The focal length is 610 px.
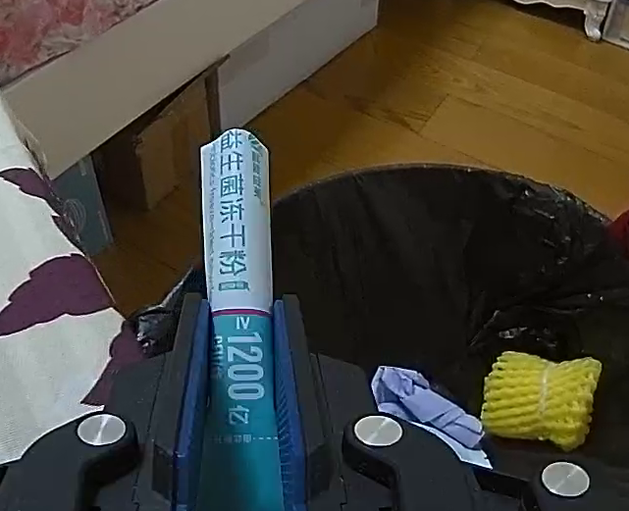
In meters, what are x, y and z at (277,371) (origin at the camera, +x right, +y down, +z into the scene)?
(-0.006, 0.020, 0.104)

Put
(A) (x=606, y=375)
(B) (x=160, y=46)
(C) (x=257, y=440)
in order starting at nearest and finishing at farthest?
(C) (x=257, y=440) → (A) (x=606, y=375) → (B) (x=160, y=46)

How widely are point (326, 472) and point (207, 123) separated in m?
1.074

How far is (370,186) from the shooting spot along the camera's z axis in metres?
0.331

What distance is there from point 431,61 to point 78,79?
0.977 meters

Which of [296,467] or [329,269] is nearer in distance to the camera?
[296,467]

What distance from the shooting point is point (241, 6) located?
0.950m

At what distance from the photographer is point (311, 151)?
47.25 inches

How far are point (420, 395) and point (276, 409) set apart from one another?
257 mm

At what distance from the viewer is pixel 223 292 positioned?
0.116 metres

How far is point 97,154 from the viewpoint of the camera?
0.952 metres

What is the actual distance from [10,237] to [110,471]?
155 millimetres

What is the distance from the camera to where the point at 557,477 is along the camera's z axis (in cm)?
7.1

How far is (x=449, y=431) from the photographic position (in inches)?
13.15

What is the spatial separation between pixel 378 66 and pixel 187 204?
631 mm

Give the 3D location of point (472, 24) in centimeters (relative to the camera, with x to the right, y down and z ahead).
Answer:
(46.1, -63.8, 158.8)

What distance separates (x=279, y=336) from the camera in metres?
0.107

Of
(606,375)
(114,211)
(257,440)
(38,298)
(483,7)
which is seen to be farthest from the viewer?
(483,7)

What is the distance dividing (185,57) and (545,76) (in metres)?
0.980

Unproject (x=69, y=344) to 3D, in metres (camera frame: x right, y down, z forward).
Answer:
(-0.075, 0.029, 0.176)

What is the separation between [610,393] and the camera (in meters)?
0.312

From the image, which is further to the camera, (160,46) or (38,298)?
(160,46)

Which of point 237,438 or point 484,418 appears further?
point 484,418
